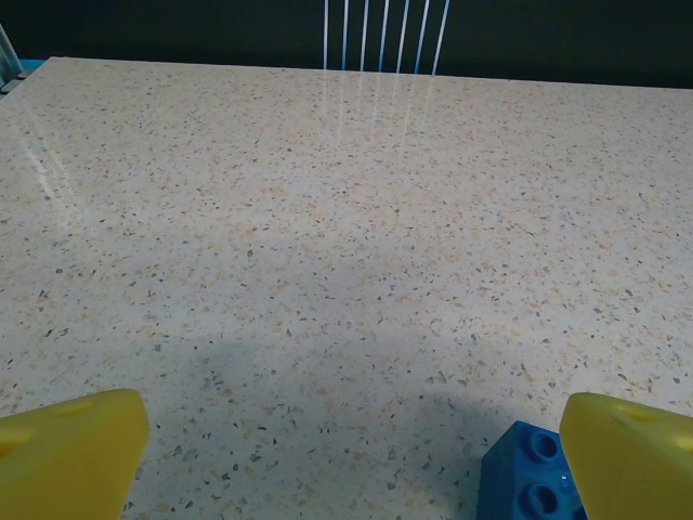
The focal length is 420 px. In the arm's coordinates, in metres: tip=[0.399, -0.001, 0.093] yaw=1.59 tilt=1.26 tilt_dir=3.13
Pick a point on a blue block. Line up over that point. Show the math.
Blue block: at (527, 482)
Going straight down, the gripper lands at: (335, 514)
Error right in the picture: about 0.056 m
Error up in the picture: about 0.000 m
Picture right, in the arm's axes = (cos(yaw), sin(yaw)) = (cos(1.59), sin(1.59)) = (-0.019, 1.000)
Picture up, in the arm's axes = (-sin(yaw), cos(yaw)) = (-1.000, -0.019)
Move = error right * picture right + error up * picture up = 0.056 * (-0.019, 1.000) + 0.000 * (-1.000, -0.019) = (-0.001, 0.056) m
New position = tip + move = (0.399, -0.001) + (-0.001, 0.056) = (0.398, 0.055) m
Length of the move = sqrt((-0.001)^2 + 0.056^2) = 0.056 m
Lined up already (within 0.02 m)? 0.056 >= 0.02, so no
